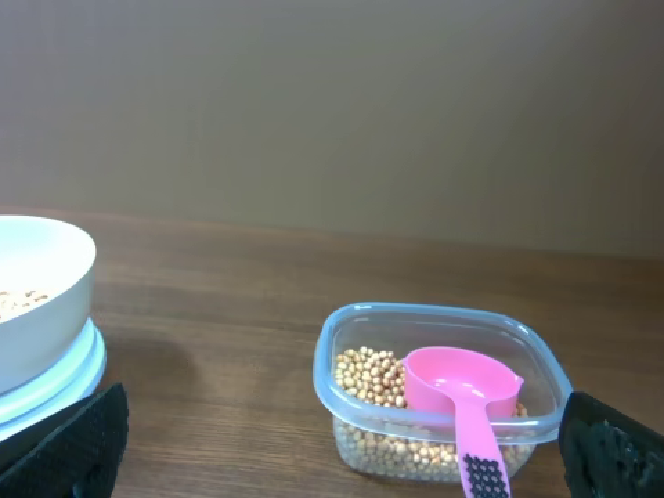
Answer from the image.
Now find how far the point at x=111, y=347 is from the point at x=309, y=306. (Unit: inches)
I get 7.2 in.

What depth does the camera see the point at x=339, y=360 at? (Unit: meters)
About 0.321 m.

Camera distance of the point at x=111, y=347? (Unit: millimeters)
Approximately 385 mm.

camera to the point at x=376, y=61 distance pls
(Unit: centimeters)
Looks like 54.3 cm.

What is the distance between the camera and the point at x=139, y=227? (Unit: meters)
About 0.601 m from the camera.

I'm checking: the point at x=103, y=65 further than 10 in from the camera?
yes

